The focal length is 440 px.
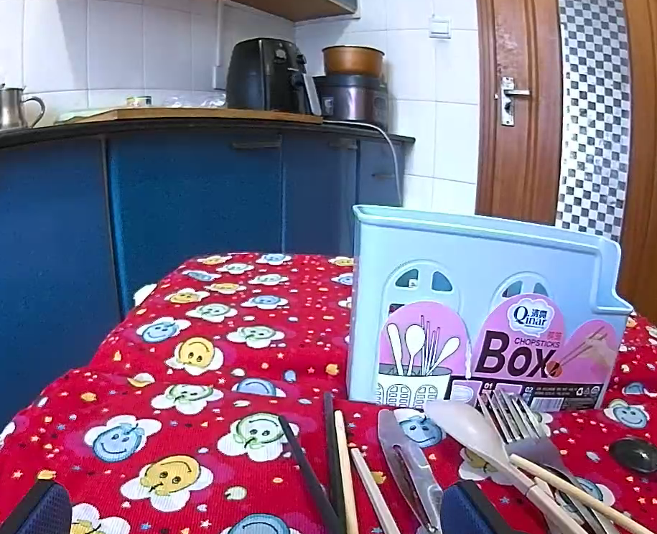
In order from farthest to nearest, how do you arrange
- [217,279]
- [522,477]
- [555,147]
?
1. [555,147]
2. [217,279]
3. [522,477]

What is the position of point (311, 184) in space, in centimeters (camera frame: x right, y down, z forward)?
(-4.2, -22.0, 117.1)

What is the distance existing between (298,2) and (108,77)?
79.7cm

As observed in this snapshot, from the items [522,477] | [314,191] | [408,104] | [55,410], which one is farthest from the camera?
[408,104]

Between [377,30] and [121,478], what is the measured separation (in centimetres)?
183.4

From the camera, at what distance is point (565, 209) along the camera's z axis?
141.8 centimetres

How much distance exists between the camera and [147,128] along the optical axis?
695mm

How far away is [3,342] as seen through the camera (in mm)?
528

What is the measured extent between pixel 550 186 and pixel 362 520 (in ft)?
5.032

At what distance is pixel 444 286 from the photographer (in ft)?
0.780

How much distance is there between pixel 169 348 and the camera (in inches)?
12.07

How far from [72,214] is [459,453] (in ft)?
2.113

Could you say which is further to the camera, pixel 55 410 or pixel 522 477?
pixel 55 410

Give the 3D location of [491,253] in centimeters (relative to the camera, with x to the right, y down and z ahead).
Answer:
(8.9, -1.0, 23.1)

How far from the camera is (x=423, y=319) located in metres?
0.240

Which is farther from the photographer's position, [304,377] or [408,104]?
[408,104]

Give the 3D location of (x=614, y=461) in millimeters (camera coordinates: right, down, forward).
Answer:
(171, 99, 199)

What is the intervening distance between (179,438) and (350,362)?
11.5 centimetres

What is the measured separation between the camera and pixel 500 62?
140.6cm

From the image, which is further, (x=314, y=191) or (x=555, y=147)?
(x=555, y=147)

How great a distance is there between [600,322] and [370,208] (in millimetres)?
166

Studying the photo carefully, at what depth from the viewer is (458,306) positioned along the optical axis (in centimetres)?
23.9

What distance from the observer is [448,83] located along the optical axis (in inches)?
60.99
